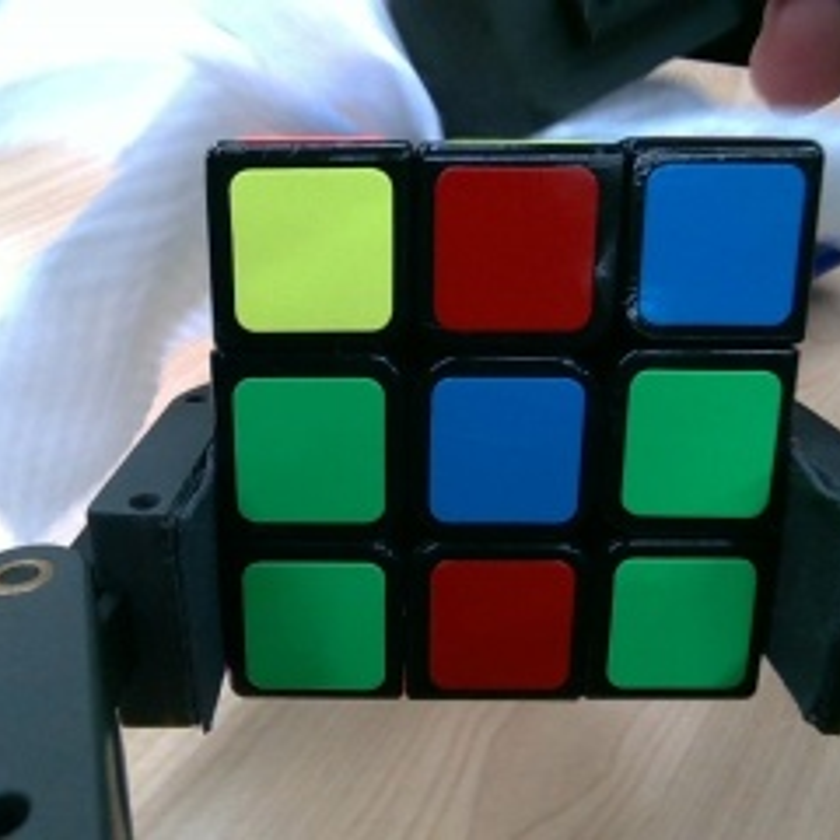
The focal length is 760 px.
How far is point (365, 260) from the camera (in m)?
0.078
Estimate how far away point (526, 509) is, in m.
0.083
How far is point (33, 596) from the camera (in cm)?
6.7
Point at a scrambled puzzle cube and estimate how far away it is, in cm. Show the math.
Location: (509, 309)
Edges: (218, 418), (785, 418)
Span in the image = 785 - 218 = 567 px
True span: about 6.0 cm
Depth = focal length * true span / span in the image = 760 * 6.0 / 567 = 8.0 cm
